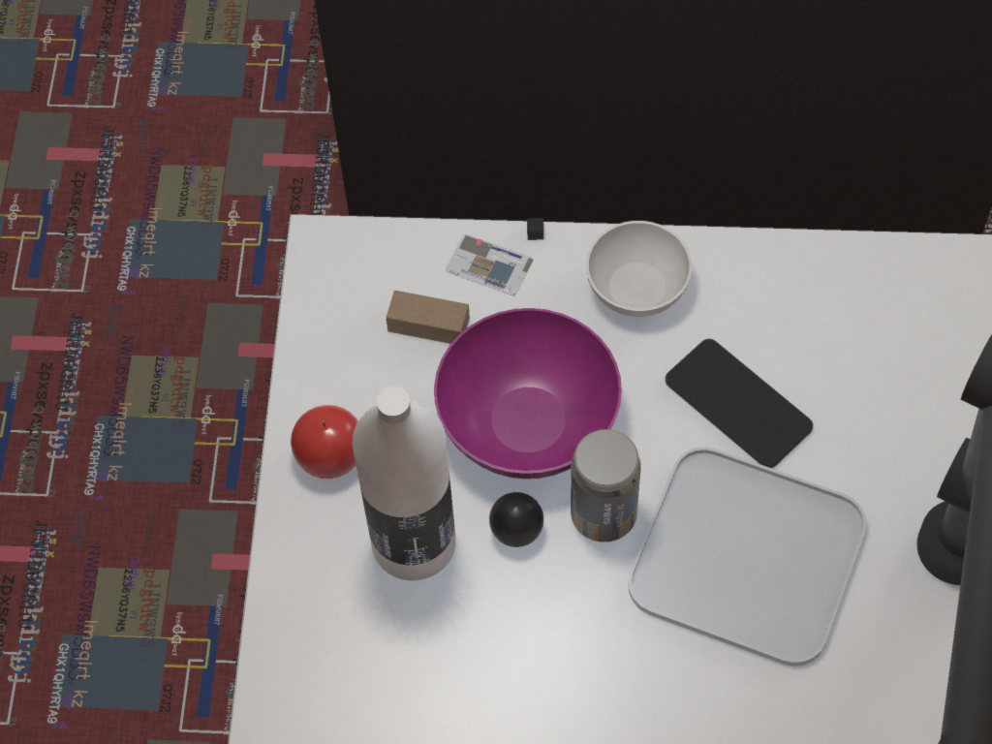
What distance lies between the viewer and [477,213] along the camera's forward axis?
296.6cm

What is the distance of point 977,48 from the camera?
2.579 metres

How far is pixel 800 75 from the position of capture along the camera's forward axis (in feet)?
8.675

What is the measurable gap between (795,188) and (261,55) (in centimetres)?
95.6

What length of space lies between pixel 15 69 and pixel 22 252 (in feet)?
1.157

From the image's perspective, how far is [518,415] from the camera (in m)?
2.213

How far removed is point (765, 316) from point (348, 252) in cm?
47.1

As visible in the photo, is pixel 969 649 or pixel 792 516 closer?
pixel 969 649

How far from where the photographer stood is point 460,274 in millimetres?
2303

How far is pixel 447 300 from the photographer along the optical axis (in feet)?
7.387

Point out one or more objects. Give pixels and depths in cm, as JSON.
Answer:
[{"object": "card", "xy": [489, 264], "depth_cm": 230.8}, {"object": "bottle", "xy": [405, 485], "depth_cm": 193.2}]

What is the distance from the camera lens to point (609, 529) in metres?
2.109

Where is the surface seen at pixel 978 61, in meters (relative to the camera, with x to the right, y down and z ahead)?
(0.608, -0.391, 2.601)

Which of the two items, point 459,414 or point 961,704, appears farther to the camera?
point 459,414

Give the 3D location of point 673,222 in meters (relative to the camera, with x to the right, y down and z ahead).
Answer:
(0.255, -0.214, 2.960)

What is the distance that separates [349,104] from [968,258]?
88.1cm

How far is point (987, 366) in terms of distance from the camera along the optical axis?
5.396ft

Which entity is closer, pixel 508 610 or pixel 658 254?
pixel 508 610
